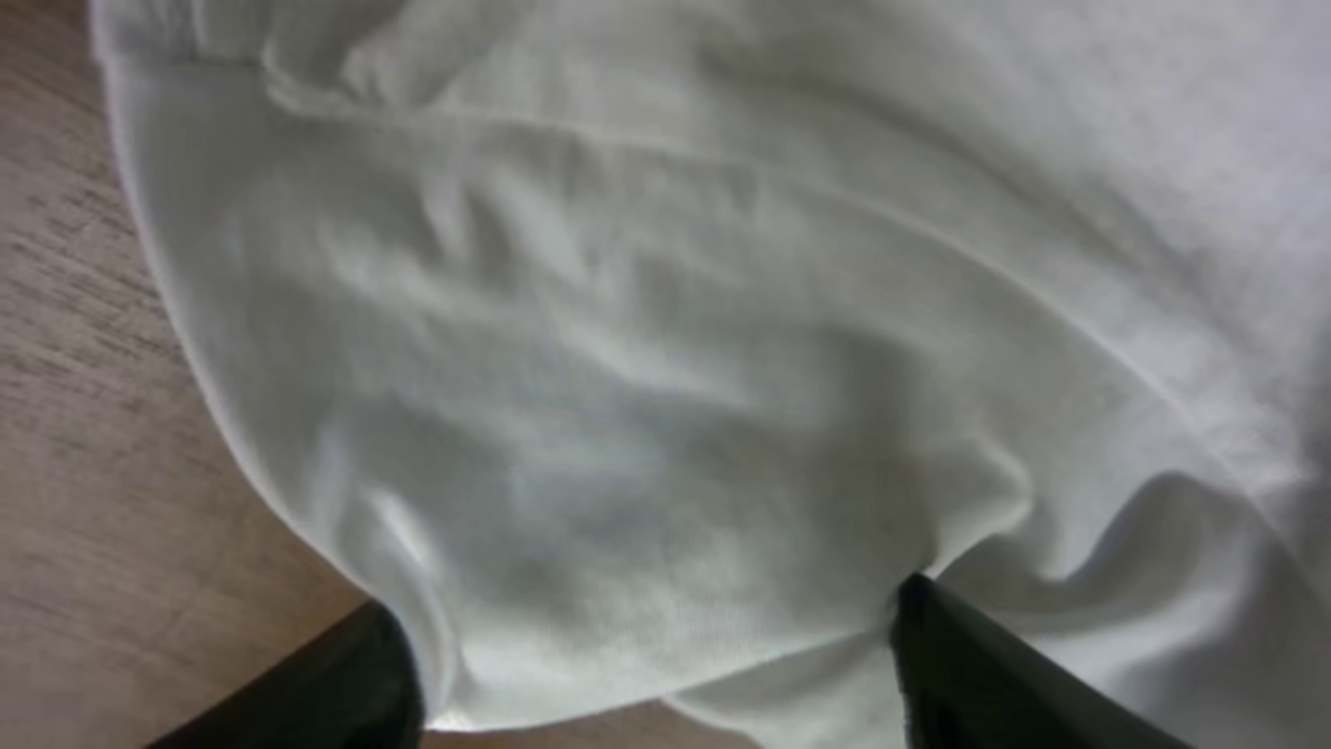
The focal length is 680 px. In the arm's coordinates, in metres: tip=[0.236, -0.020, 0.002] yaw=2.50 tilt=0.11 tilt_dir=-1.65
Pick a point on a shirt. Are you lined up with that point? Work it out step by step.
Shirt: at (687, 417)
Where the gripper would land: (665, 579)
Offset right in the image ≈ 0.002 m
Offset up in the image ≈ 0.025 m
Image right, in the arm's axes = (cos(yaw), sin(yaw)) = (cos(2.50), sin(2.50)) = (-0.801, 0.598)
Image up, in the arm's axes = (-sin(yaw), cos(yaw)) = (-0.598, -0.801)
Move = offset right × image right + offset up × image up = 0.002 × (-0.801, 0.598) + 0.025 × (-0.598, -0.801) = (-0.017, -0.019) m
Target = tip + move = (0.236, -0.020) + (-0.017, -0.019) = (0.219, -0.039) m
Distance to move = √((-0.017)² + (-0.019)²) = 0.025 m
Lined up (within 0.02 m)? 0.025 ≥ 0.02, so no
